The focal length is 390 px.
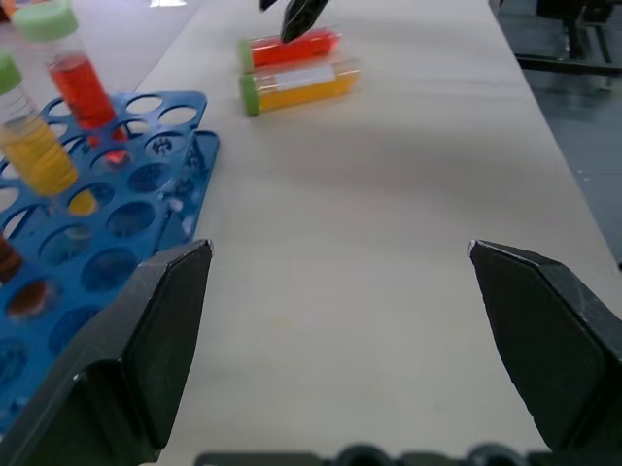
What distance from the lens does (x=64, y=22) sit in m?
0.23

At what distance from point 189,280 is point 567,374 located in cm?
7.5

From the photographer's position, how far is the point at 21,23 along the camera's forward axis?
9.22 inches

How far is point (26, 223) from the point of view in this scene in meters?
0.24

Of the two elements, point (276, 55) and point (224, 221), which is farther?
point (276, 55)

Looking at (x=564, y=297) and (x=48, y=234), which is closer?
(x=564, y=297)

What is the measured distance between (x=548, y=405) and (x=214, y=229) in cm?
23.3

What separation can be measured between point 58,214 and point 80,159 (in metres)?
0.05

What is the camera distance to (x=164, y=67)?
0.45 metres

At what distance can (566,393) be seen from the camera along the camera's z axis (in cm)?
6.6

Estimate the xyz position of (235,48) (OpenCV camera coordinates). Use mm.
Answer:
(-90, -223, 461)

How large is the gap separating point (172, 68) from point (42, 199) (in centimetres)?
26.2

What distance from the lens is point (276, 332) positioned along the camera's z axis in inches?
8.46

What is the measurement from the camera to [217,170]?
31.5 centimetres

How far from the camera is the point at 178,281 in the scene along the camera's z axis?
78 mm

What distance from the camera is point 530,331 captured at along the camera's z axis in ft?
0.25

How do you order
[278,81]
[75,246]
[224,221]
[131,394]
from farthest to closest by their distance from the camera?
[278,81] → [224,221] → [75,246] → [131,394]

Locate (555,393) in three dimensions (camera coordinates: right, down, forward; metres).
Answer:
(0.044, 0.029, 0.069)

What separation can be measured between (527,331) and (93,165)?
10.79 inches

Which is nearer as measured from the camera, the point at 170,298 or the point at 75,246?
the point at 170,298

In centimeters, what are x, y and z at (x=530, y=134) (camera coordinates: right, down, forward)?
(18.3, -8.3, 31.9)

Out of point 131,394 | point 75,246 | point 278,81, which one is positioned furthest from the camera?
point 278,81

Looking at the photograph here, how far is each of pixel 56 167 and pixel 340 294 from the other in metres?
0.19
